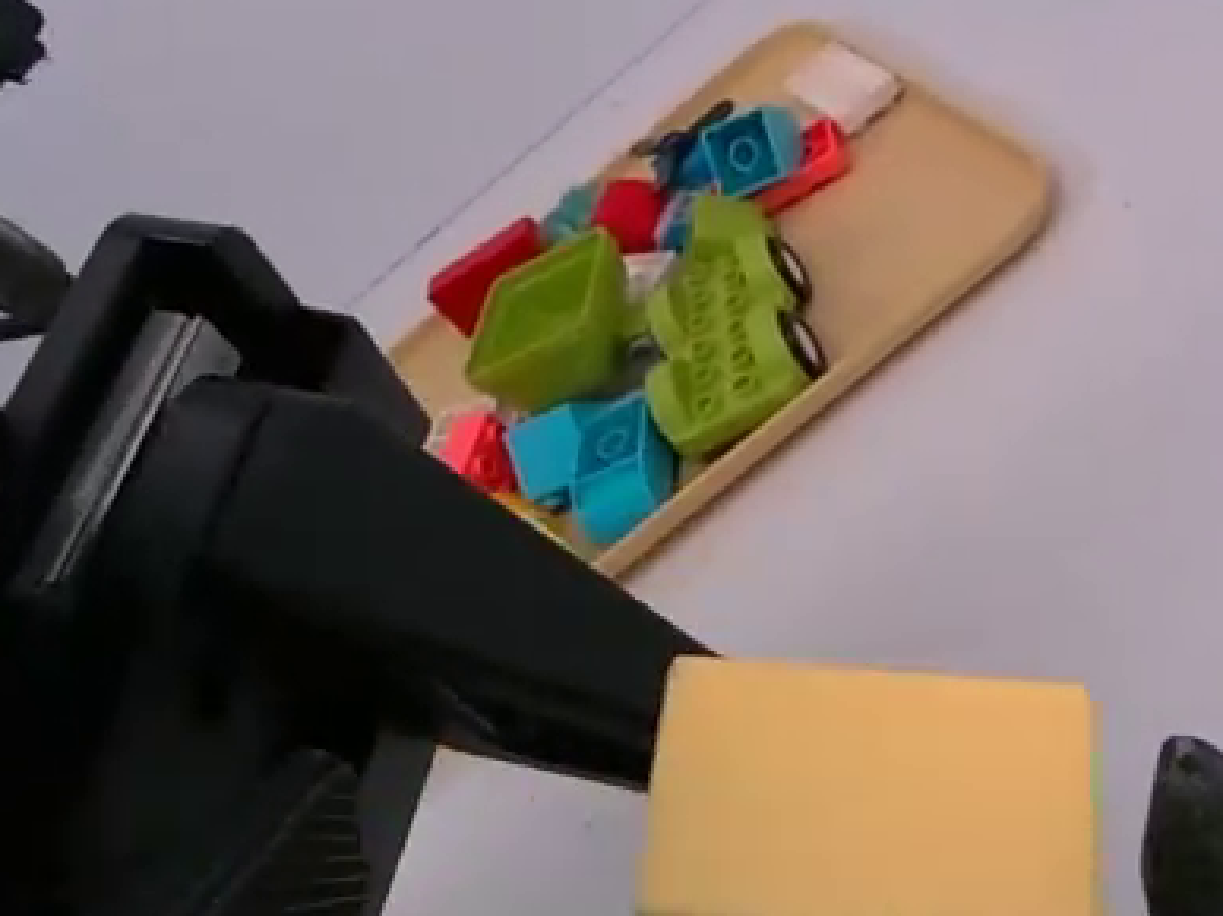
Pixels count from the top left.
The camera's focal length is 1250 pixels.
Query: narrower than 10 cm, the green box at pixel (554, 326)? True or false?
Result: true
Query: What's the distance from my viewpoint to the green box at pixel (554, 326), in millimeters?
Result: 499 mm
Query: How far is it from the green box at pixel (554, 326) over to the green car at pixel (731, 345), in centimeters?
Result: 8.8 cm
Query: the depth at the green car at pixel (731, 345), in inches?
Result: 17.7 in
